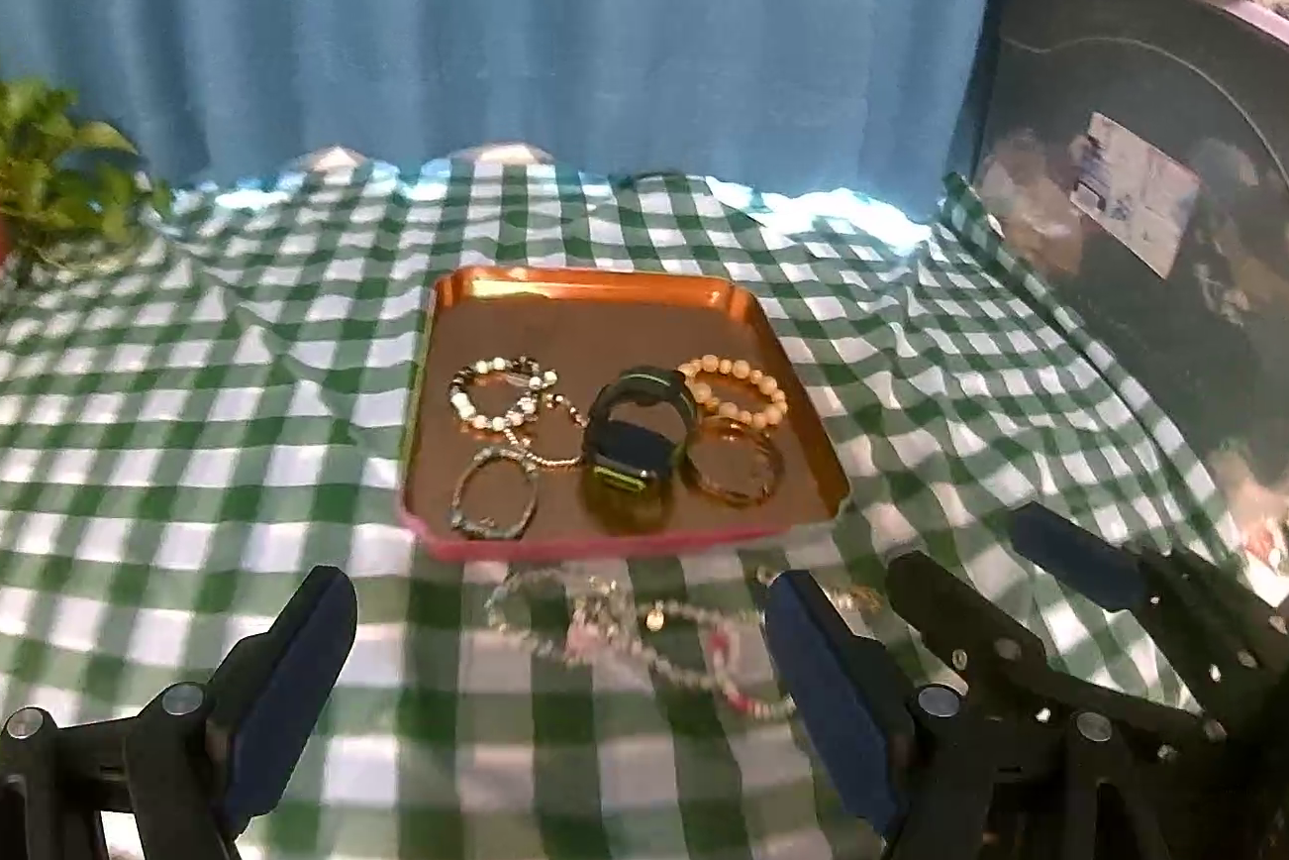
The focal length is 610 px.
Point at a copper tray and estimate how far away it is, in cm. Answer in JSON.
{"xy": [591, 324], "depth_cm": 44.9}
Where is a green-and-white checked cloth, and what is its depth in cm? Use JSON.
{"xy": [112, 468], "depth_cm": 31.6}
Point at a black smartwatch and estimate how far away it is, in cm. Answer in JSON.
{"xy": [635, 458], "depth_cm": 33.2}
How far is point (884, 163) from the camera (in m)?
0.591
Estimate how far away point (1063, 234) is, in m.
0.470
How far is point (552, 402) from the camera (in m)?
0.381
